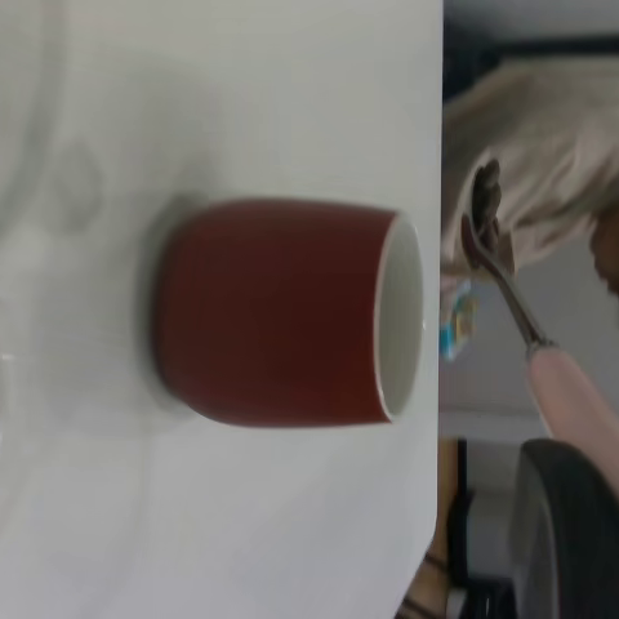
A grasp on the red cup requires a jaw opening of about 108 mm.
Between the person and the red cup, the object deeper in the scene is the person.
The 3D distance between the person seen at (562,168) and the red cup seen at (266,311) comes to 1042 mm.
